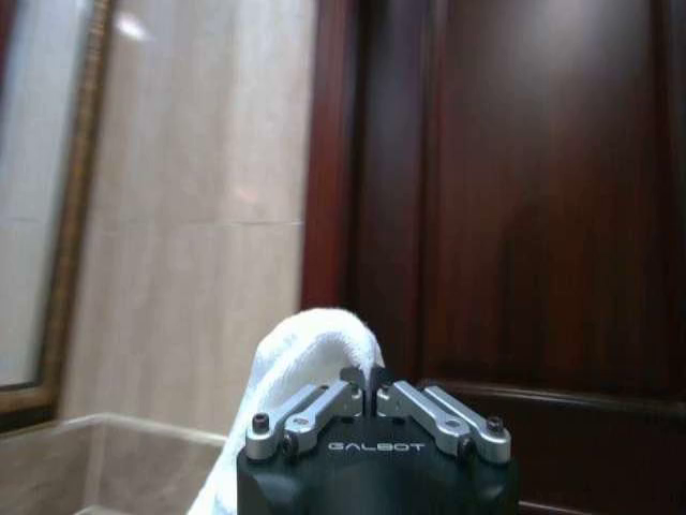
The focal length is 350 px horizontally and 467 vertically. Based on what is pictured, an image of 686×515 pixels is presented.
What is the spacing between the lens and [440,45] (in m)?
0.731

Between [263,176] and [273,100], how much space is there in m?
0.121

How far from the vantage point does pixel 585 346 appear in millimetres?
599

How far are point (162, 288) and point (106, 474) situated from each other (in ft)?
0.906

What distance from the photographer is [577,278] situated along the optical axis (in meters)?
0.615

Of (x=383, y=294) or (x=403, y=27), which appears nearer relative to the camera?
(x=383, y=294)

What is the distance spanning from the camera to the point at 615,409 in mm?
573

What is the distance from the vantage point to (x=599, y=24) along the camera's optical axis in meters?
0.659

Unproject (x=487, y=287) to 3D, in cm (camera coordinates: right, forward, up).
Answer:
(26.3, 65.0, -3.4)

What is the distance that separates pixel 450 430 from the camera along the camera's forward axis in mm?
126

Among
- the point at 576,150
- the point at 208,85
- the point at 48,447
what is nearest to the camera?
the point at 48,447

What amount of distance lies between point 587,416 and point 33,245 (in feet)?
3.800

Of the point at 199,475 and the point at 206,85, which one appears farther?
the point at 206,85

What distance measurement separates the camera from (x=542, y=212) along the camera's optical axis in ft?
2.107

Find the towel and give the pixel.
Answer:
[284,392]

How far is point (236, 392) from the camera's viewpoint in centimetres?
63.5

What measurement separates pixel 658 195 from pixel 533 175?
0.200 metres

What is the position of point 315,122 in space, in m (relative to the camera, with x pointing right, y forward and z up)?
(-0.056, 0.638, 0.192)
